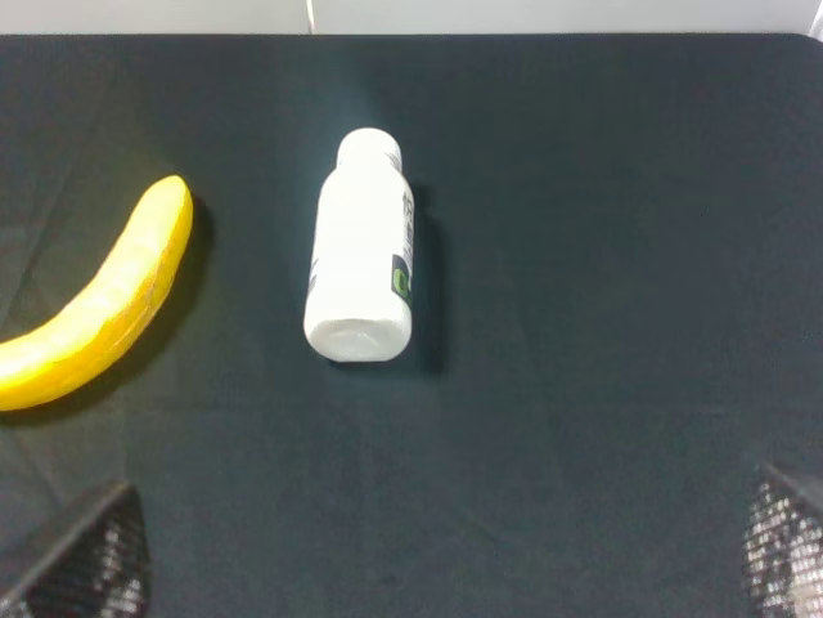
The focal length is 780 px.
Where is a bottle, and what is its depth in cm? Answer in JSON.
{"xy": [361, 267], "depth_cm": 42.1}
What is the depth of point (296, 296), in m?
0.479
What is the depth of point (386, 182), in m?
0.463
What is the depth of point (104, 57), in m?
0.641
